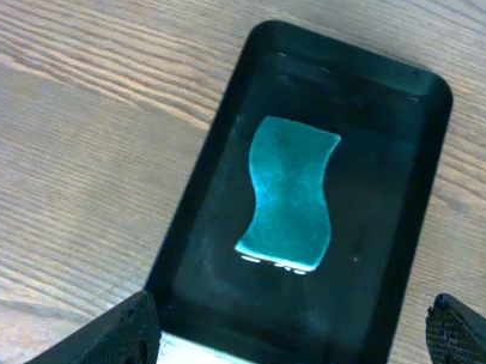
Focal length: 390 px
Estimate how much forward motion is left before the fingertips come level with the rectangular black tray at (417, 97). 29.0cm.
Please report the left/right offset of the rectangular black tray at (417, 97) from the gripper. 11.6cm to the right.
